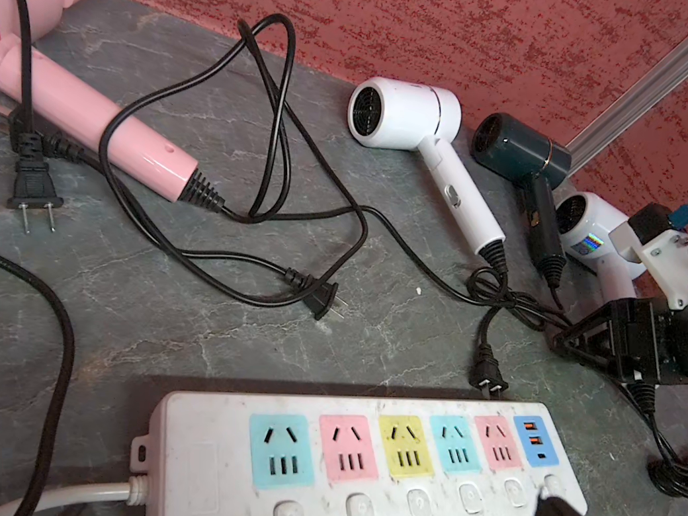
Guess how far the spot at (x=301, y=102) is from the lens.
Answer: 0.473 m or so.
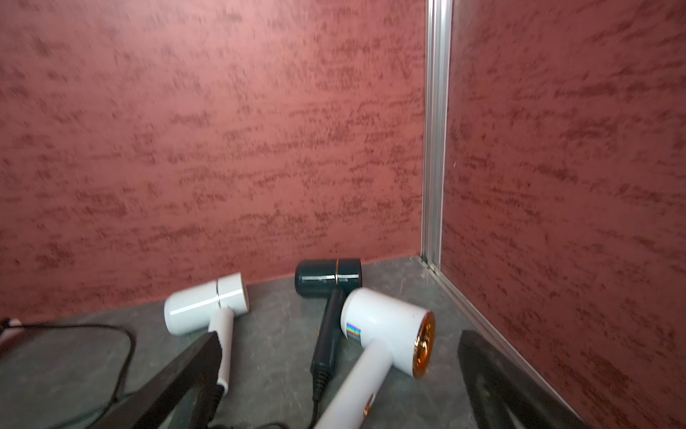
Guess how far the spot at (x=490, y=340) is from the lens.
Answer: 0.392 m or so.
